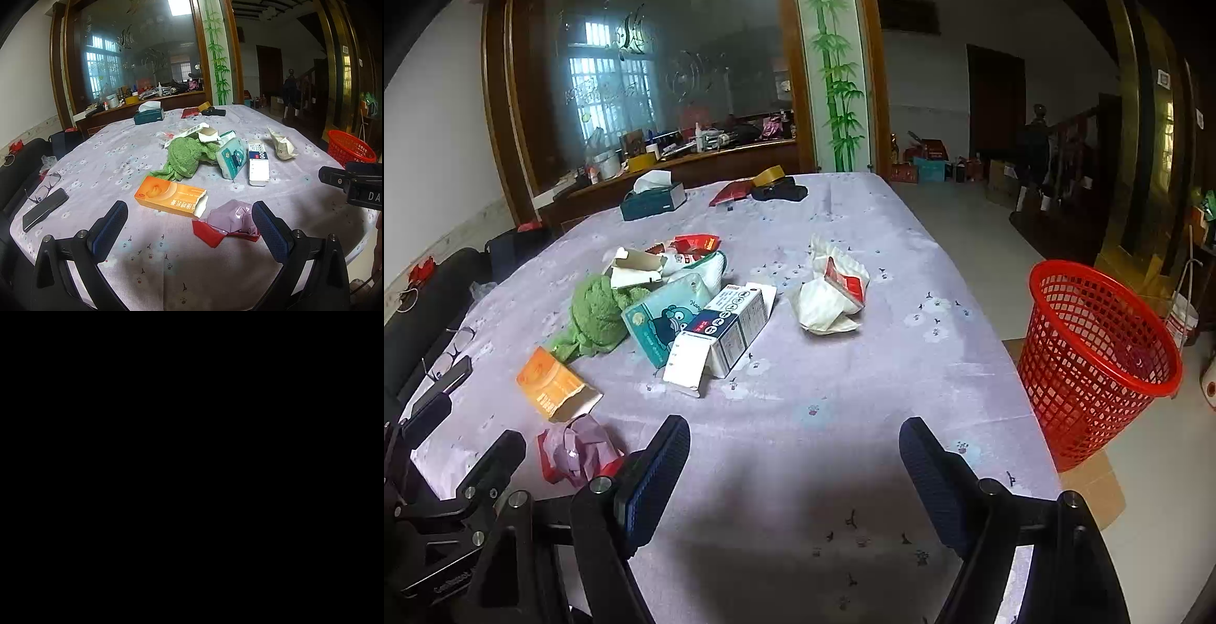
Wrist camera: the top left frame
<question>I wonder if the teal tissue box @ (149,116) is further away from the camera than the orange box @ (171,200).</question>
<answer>Yes.</answer>
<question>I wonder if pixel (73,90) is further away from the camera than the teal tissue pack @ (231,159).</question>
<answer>Yes.</answer>
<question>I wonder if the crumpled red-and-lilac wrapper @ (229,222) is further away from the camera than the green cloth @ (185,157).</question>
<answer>No.</answer>
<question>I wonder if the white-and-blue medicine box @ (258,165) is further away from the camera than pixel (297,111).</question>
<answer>No.</answer>
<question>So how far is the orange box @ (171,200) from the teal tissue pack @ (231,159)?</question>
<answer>Estimated: 12.3cm.</answer>
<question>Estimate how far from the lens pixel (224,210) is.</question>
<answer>It's about 15.2cm away.</answer>
